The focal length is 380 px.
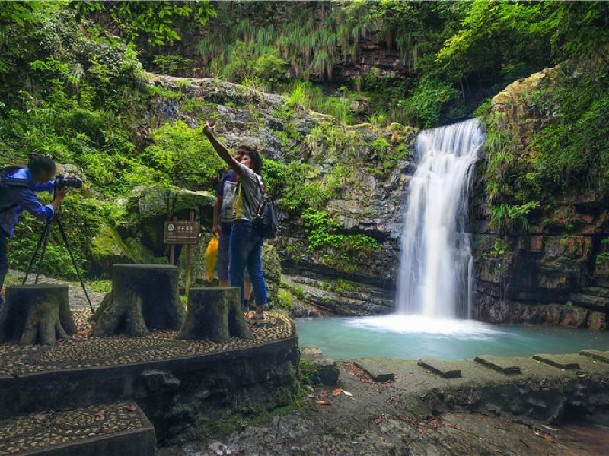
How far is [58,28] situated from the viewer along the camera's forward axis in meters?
11.5

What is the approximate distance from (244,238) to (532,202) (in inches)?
387

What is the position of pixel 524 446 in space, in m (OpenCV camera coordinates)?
(2.11, 2.11, 3.63)

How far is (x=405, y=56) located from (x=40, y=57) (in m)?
15.9

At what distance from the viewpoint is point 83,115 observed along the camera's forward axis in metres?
10.8

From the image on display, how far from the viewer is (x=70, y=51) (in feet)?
38.0

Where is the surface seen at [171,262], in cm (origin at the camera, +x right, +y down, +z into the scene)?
(-198, 52, 562)

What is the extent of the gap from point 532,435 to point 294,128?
12.1 m

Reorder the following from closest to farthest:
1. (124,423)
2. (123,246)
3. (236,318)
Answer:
1. (124,423)
2. (236,318)
3. (123,246)

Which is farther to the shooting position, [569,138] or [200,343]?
[569,138]

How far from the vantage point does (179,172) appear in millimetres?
10938

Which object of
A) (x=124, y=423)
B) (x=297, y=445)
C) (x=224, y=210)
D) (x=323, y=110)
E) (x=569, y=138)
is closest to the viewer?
(x=124, y=423)

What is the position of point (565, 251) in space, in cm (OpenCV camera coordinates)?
(728, 67, 1051)

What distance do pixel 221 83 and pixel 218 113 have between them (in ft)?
5.18

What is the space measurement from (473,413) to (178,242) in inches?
175

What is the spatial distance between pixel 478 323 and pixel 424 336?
3272mm

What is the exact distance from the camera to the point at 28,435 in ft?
7.07

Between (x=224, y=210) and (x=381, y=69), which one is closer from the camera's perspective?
(x=224, y=210)

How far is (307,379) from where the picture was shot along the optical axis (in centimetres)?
398

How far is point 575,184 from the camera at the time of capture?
10422 mm

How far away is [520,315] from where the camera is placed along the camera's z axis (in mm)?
10953

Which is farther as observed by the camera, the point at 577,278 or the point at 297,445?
the point at 577,278

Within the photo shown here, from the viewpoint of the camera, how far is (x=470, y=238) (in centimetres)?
1192
